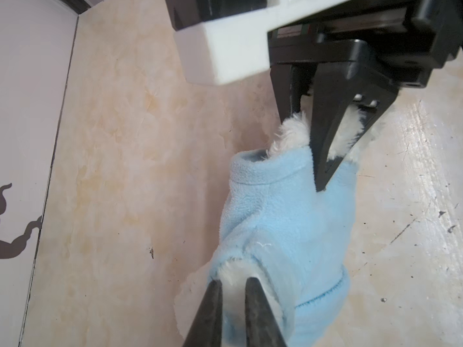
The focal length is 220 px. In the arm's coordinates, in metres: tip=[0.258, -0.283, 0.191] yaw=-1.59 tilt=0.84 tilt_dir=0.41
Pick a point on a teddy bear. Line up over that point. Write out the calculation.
Teddy bear: at (290, 134)
Spot straight below the gripper: (238, 289)
Offset right in the picture ≈ 0.025 m
Offset up in the picture ≈ 0.081 m
Picture right, in the arm's axes = (cos(yaw), sin(yaw)) = (cos(-1.59), sin(-1.59)) = (-0.019, -1.000)
Picture up, in the arm's axes = (-sin(yaw), cos(yaw)) = (1.000, -0.019)
Move = offset right × picture right + offset up × picture up = 0.025 × (-0.019, -1.000) + 0.081 × (1.000, -0.019) = (0.081, -0.027) m
Goal = tip + move = (0.258, -0.283) + (0.081, -0.027) = (0.339, -0.310) m
Distance to move = √(0.081² + (-0.027)²) = 0.085 m
Lined up before the move (within 0.02 m)? 0.085 ≥ 0.02, so no
